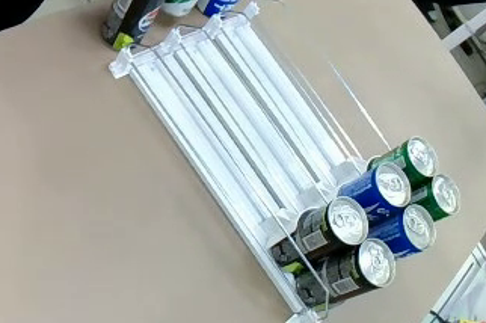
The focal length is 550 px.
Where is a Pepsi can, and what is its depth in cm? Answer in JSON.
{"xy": [382, 189], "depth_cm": 55.6}
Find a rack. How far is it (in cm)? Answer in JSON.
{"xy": [251, 124], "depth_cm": 68.4}
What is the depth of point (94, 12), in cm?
64.2
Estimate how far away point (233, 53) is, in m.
0.713
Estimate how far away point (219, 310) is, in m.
0.582
